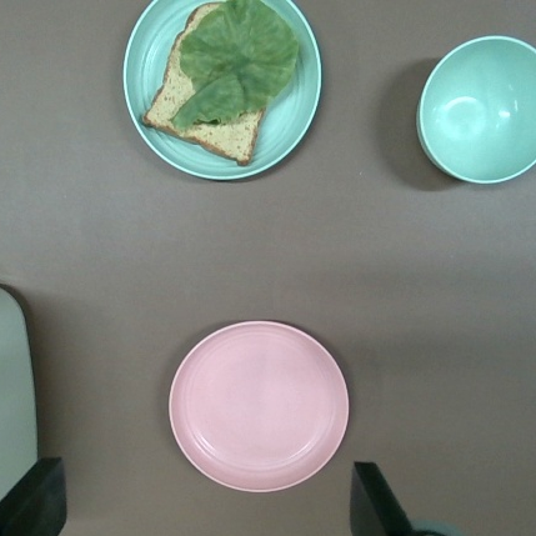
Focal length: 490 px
Question: To reach the light blue plate at (290, 113) in this image, which way should the pink plate at (259, 409) go vertically?
Answer: up

Question: I need to know whether the pink plate at (259, 409) is narrow enough for fingers that open to 0.1 m. Is it?
Answer: no

